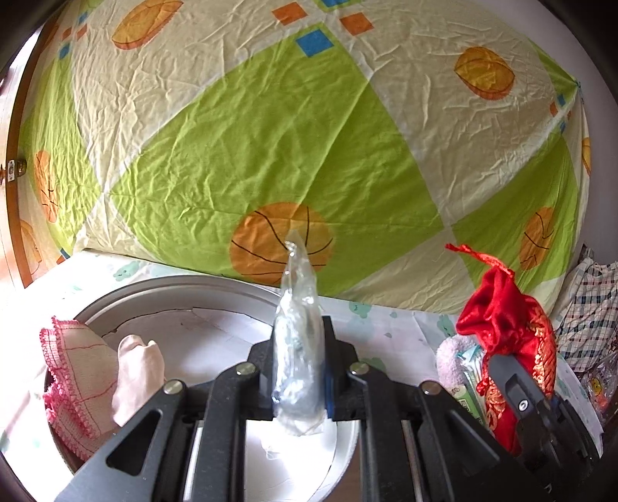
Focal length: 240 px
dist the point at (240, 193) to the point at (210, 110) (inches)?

Around 4.9 inches

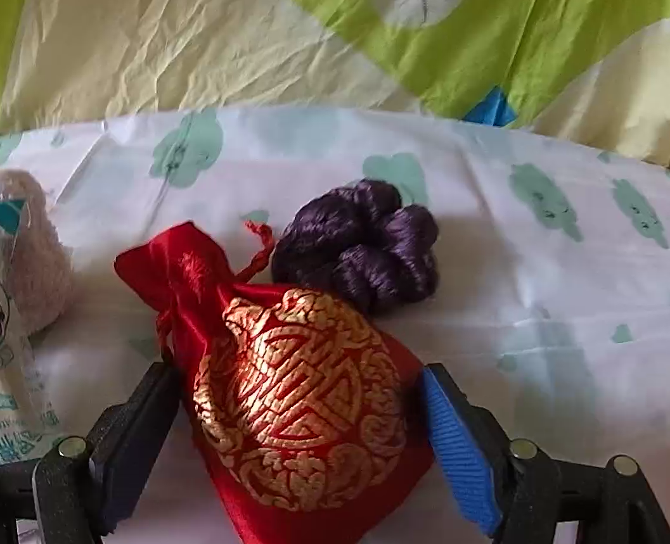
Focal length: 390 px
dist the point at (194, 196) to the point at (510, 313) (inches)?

Around 6.4 inches

